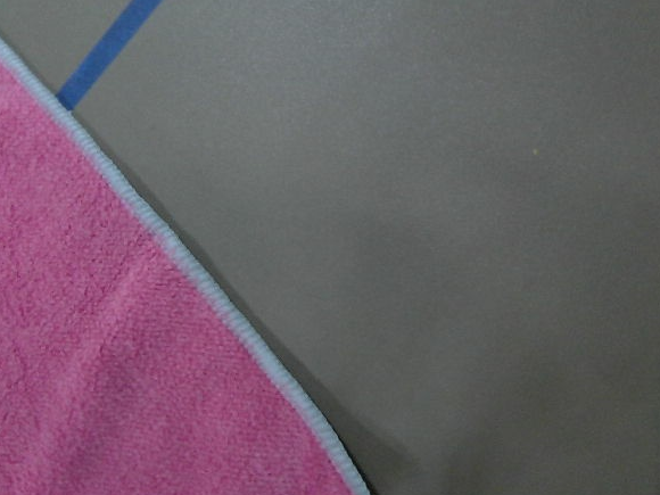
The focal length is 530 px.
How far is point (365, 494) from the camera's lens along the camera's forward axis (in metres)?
0.165

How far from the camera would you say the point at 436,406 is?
162mm

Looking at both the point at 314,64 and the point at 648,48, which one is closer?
the point at 648,48

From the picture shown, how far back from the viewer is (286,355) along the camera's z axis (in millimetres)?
174

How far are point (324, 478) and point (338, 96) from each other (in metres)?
0.124

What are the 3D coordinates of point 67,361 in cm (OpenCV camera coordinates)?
(-9.7, 4.2, 19.4)

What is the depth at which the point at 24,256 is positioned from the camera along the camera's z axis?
0.660ft

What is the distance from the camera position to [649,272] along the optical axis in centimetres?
15.0

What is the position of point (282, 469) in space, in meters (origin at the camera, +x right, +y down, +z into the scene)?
(-0.015, 0.073, 0.172)

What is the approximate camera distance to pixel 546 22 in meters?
0.160

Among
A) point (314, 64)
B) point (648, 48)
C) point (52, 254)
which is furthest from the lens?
point (52, 254)

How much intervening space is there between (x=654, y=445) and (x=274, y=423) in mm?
112

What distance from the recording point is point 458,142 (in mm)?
164

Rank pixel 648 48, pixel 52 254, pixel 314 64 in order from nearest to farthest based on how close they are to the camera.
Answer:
pixel 648 48 → pixel 314 64 → pixel 52 254

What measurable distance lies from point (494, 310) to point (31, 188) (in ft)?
0.578

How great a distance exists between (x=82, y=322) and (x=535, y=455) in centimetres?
16.0

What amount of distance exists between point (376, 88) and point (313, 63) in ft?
0.078

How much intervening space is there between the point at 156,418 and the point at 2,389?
0.219 feet

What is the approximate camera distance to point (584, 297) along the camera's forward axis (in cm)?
15.4

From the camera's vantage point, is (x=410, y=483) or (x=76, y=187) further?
(x=76, y=187)

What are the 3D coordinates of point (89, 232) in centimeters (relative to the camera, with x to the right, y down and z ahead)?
(-9.0, -0.6, 19.5)

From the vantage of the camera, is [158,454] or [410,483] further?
[158,454]

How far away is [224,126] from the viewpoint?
0.184 metres
